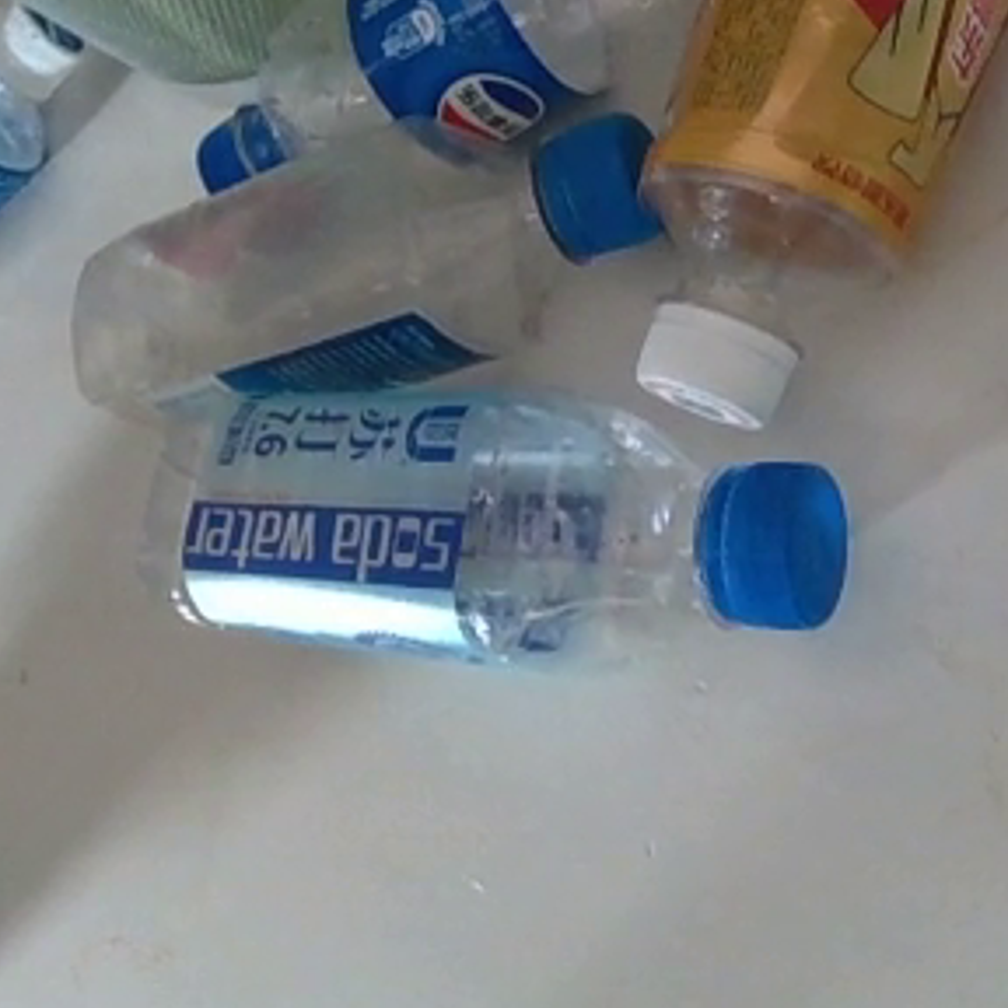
The span of the blue cap at pixel (775, 519) from edge to edge is 3 cm.
The true width of the white cap at pixel (712, 362) is 3 cm.
The physical width of the blue-labelled bottle at pixel (502, 526) comes out to 6 cm.
The white cap at pixel (712, 362) lies at a distance from the dark blue label at pixel (446, 57) of about 11 cm.
